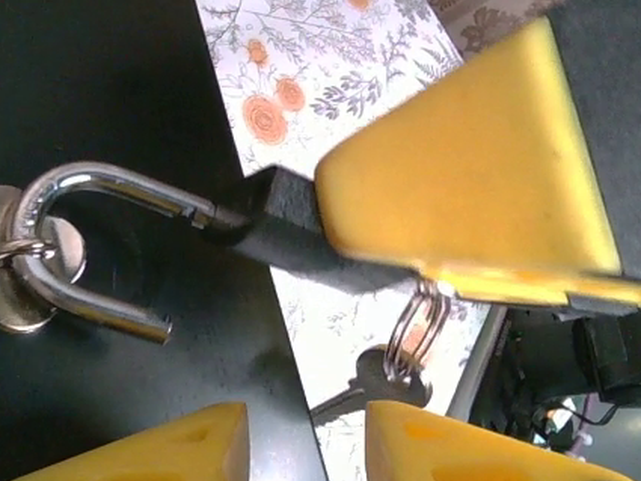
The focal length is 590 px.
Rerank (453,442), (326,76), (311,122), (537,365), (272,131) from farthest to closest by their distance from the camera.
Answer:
(537,365) > (326,76) > (311,122) > (272,131) > (453,442)

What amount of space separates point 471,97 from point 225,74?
0.339 meters

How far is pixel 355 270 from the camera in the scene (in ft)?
0.343

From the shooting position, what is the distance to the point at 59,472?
69 millimetres

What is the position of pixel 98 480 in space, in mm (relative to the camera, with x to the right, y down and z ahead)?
(-26, 28, 69)

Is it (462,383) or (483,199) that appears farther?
(462,383)

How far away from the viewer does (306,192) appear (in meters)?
0.088

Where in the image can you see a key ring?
(418, 324)

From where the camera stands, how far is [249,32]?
42.1 cm

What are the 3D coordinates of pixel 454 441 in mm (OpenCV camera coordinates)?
(17, 25, 77)

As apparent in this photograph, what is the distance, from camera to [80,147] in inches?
4.66

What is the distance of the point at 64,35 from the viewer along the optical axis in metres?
0.124

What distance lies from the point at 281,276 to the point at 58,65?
0.261m

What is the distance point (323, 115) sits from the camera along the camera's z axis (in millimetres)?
453

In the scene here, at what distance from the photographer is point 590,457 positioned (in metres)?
0.593

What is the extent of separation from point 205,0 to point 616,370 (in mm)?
406

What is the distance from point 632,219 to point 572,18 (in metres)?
0.026

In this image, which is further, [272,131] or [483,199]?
[272,131]
